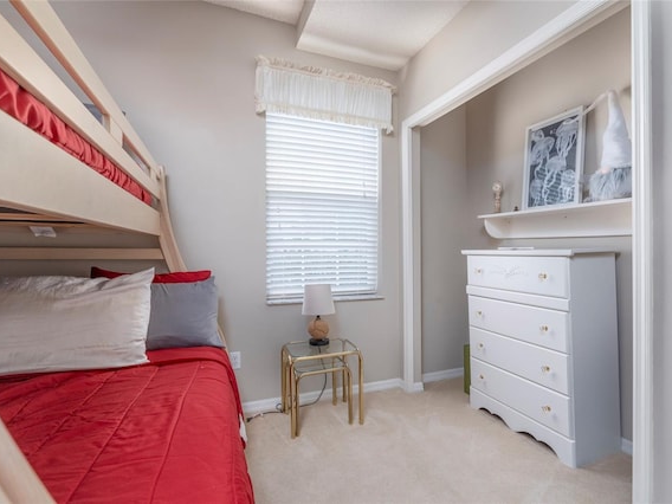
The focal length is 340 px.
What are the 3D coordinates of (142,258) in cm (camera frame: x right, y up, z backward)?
(-114, -4, -208)

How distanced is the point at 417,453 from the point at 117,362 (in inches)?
58.7

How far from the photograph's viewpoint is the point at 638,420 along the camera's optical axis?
3.80 ft

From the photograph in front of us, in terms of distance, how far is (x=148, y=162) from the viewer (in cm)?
186

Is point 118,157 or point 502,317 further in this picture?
point 502,317

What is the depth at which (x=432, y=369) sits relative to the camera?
2814 mm

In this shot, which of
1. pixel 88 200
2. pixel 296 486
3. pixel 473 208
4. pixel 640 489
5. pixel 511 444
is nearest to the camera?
pixel 88 200

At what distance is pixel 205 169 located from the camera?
2258 mm

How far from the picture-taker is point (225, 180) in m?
2.30

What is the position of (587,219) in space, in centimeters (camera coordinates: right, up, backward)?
(153, 20, -203)

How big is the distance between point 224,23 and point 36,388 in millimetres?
2266

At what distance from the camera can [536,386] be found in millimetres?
1829

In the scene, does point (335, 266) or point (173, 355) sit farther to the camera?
point (335, 266)

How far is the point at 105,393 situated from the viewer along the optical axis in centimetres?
127

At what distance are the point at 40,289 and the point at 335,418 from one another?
1678 mm

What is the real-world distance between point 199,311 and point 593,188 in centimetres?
232

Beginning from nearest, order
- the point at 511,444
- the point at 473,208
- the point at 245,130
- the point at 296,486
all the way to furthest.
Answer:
the point at 296,486 → the point at 511,444 → the point at 245,130 → the point at 473,208

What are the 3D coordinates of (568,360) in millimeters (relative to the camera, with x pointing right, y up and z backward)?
(1163, -541, -1673)

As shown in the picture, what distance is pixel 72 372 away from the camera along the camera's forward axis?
4.71 ft

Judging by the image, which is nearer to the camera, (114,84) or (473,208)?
(114,84)

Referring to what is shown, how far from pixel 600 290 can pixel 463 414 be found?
111 centimetres

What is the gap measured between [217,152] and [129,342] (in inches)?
51.0

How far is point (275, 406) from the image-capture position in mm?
2338
